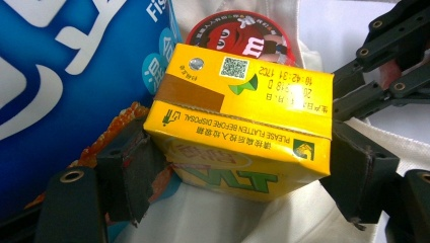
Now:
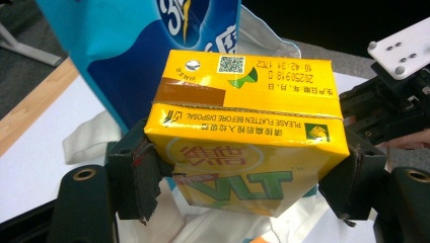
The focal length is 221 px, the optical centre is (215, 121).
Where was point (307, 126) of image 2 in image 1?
moved
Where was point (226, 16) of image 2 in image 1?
out of view
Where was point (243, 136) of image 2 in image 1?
moved
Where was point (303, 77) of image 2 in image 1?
moved
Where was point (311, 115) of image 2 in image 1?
moved
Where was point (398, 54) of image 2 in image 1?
out of view
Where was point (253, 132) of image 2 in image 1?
moved
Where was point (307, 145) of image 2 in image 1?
moved
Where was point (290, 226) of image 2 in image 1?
out of view
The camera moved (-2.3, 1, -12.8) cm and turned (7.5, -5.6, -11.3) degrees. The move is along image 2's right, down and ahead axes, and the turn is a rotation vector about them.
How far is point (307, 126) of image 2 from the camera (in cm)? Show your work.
Same point in image 1: it moved, so can't triangulate
Depth by eye: about 7.4 cm
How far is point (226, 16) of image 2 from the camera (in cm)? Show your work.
Same point in image 1: out of view, so can't triangulate
Depth by eye: about 19.4 cm
